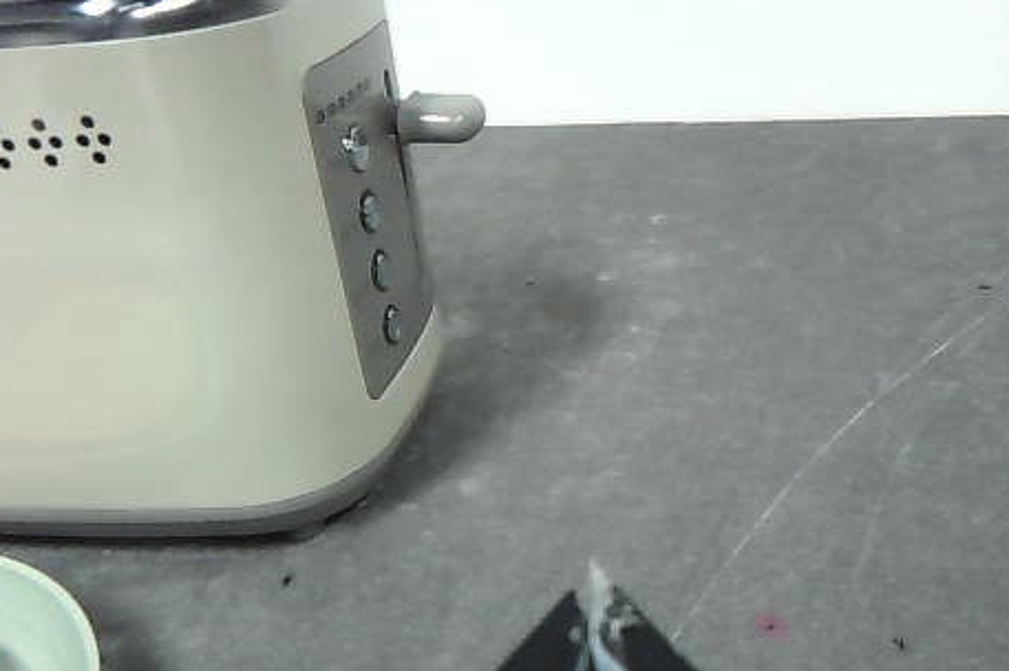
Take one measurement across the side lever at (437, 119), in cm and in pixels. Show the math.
True span ≈ 3.1 cm
Edges: (396, 119), (486, 119)
Span in the image = 486 − 396 = 90 px
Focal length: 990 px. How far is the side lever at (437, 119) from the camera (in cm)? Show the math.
Distance from the camera = focal length × true span / span in the image = 990 × 3.1 / 90 = 34.1 cm
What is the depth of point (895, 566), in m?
0.320
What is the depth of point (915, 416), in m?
0.392
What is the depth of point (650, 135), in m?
0.724
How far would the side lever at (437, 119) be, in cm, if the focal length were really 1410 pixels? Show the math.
Distance from the camera = focal length × true span / span in the image = 1410 × 3.1 / 90 = 48.6 cm
